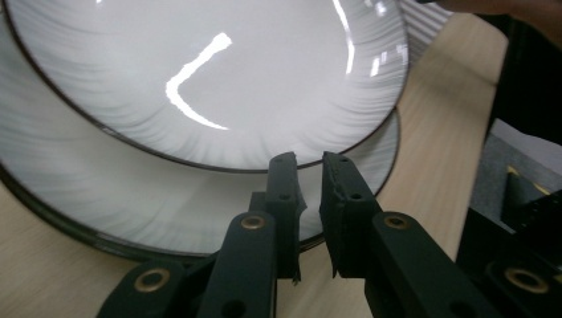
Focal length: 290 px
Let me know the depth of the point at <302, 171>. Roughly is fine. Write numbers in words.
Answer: One hundred thirty-six millimetres
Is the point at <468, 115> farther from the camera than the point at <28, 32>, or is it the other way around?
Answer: The point at <468, 115>
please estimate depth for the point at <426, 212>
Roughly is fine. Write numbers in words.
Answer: One hundred seventy millimetres
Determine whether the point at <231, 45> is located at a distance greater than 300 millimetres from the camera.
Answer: No
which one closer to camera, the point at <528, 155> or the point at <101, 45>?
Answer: The point at <101, 45>
